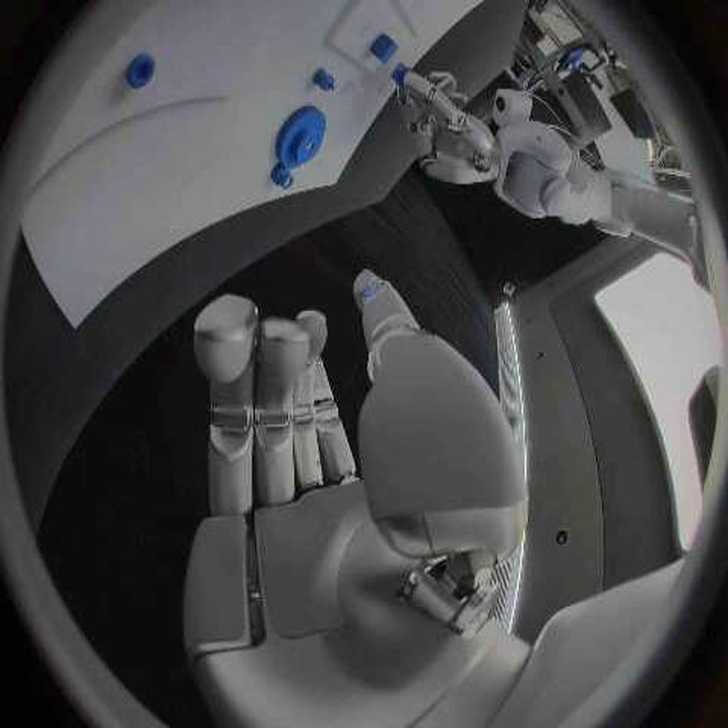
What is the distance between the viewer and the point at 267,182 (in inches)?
7.35

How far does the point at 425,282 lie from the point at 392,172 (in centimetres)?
96.7

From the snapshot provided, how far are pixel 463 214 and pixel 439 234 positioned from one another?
0.768 metres

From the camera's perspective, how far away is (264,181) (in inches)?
7.12

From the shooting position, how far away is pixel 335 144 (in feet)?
0.731

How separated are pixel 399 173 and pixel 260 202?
0.545 metres

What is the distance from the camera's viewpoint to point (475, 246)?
2316 mm

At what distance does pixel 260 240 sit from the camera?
28.3cm

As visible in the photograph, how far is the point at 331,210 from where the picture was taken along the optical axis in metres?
0.416

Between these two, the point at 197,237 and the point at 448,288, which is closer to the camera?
the point at 197,237

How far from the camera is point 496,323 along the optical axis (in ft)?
7.826

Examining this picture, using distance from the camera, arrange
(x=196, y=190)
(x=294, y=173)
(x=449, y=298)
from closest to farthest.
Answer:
(x=196, y=190) < (x=294, y=173) < (x=449, y=298)

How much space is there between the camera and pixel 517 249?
1.978 meters

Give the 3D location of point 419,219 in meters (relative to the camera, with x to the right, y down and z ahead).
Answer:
(0.556, -1.044, 1.638)

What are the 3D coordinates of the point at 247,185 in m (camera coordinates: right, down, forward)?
(-0.115, -0.149, 0.166)

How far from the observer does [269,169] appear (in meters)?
0.171

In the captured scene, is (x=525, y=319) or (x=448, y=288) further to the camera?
(x=525, y=319)

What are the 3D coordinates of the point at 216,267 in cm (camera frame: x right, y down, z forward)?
(-19.6, -10.6, 23.2)

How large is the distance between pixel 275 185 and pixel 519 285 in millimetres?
3120

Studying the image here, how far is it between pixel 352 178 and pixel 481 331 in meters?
2.046

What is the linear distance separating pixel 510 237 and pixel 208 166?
297.1cm

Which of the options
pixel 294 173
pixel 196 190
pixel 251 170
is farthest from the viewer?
pixel 294 173

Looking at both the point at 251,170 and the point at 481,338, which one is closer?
the point at 251,170
